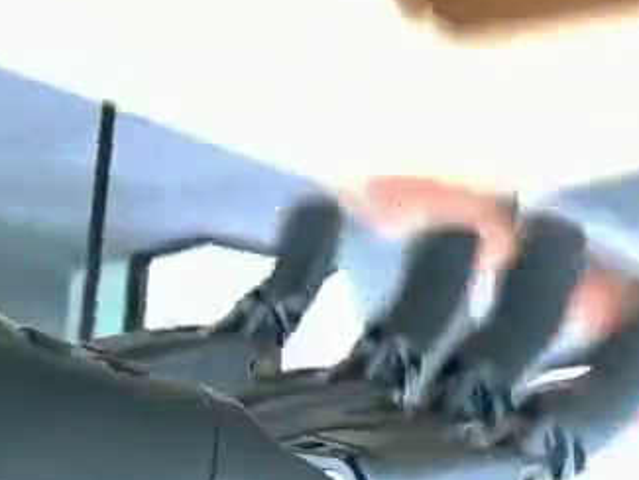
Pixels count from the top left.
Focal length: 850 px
### Point <109, 48> from point <291, 61>, distance?
a: 4in
b: 7in
c: 15in
d: 2in
a

### What's the z-distance of point <327, 128> from the camera?
a: 33in
b: 23in
c: 16in
d: 12in
b

### Is point <531, 134> out past 60in from the camera?
a: Yes
b: No
b

### Find the distance between point <531, 134> and point <327, 128>.
a: 3in
b: 4in
c: 6in
d: 8in
c

